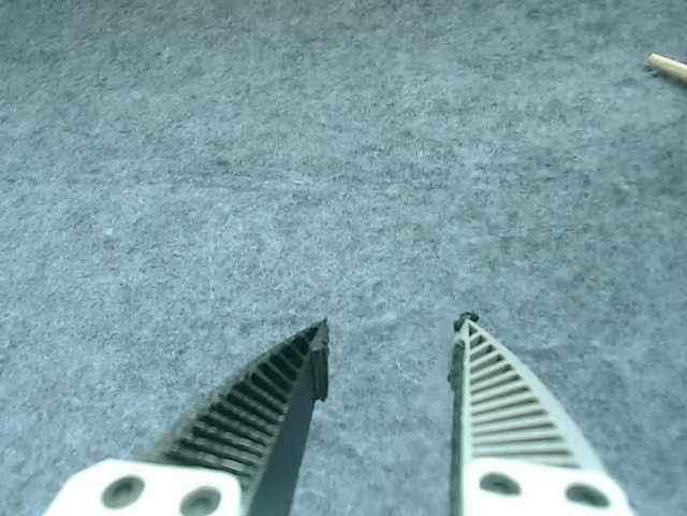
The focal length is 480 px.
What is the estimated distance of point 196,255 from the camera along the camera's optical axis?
0.664ft

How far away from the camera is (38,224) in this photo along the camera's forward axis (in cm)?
22.9

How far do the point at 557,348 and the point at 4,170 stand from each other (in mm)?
272

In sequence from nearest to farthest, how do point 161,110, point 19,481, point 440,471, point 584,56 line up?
1. point 440,471
2. point 19,481
3. point 584,56
4. point 161,110

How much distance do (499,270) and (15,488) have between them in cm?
19.3

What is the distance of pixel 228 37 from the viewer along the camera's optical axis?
0.257 m

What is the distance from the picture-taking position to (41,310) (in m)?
0.207

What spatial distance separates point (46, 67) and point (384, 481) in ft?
0.945

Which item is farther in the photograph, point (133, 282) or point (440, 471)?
point (133, 282)

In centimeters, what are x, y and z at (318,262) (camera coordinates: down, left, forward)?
(0.2, 1.0, 18.8)

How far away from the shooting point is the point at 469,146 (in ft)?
0.641

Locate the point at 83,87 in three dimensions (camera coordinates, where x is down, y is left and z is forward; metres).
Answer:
(-0.092, 0.142, 0.265)

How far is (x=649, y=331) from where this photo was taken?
15.3cm

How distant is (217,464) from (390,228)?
0.125 meters

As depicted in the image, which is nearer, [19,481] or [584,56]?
[19,481]

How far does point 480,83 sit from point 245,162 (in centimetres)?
10.8

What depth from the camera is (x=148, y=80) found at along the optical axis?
25.6 cm

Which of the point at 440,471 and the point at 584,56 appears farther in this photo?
the point at 584,56

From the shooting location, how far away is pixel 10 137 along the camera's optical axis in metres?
0.261

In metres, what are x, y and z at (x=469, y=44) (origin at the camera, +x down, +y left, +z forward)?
(-0.095, -0.057, 0.219)

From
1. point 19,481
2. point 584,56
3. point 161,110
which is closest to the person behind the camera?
point 19,481

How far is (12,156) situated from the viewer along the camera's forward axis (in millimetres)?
254

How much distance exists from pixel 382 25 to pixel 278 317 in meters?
0.152
